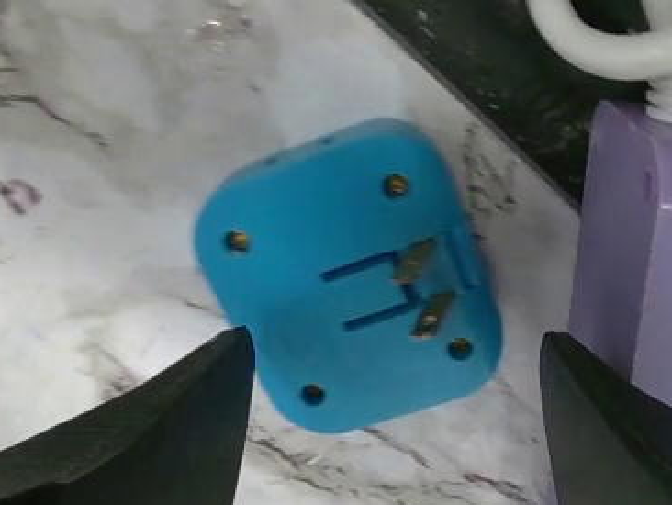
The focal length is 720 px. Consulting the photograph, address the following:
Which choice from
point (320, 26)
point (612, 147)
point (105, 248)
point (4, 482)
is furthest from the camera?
point (105, 248)

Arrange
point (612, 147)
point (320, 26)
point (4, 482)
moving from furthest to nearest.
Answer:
point (320, 26)
point (612, 147)
point (4, 482)

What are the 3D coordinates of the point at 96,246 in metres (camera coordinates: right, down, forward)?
(-0.056, -0.001, 0.179)

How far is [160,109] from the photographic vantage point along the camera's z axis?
16.4 centimetres

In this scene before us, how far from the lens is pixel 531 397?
180 mm

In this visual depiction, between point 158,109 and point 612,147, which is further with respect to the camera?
point 158,109

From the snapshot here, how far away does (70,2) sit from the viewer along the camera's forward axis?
0.16 m

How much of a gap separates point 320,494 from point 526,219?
0.10 metres

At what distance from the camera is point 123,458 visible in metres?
0.09

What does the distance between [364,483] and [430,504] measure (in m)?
0.02

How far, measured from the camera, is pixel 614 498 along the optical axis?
0.09m

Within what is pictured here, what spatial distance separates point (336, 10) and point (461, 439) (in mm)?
111

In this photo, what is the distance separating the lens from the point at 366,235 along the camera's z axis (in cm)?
15.0

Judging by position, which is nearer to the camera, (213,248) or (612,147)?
(612,147)

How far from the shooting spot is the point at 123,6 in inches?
6.16

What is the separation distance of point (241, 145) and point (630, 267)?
0.292 feet

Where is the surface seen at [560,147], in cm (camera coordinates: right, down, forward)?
(5.2, -2.4, 16.1)

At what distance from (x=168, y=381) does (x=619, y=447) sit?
69 millimetres

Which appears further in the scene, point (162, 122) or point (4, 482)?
point (162, 122)

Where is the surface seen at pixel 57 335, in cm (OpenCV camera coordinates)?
(-6.9, 2.1, 18.9)

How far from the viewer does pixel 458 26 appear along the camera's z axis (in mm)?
153

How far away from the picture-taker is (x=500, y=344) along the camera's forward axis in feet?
0.53

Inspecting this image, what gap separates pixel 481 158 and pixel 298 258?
0.151 feet
